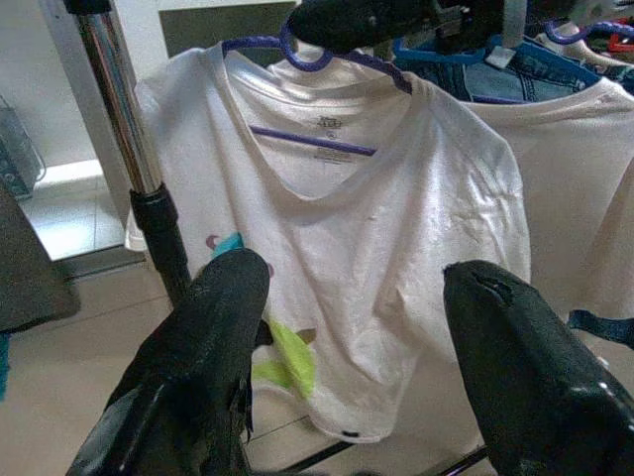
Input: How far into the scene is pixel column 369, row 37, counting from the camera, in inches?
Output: 8.7 inches.
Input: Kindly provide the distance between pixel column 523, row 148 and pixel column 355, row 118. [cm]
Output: 15.2 centimeters.
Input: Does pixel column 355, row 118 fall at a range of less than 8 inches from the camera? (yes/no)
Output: No.
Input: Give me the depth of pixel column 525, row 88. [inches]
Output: 17.6 inches.
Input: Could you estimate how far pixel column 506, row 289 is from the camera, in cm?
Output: 7.8 centimeters.
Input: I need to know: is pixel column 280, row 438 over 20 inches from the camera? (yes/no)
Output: Yes.
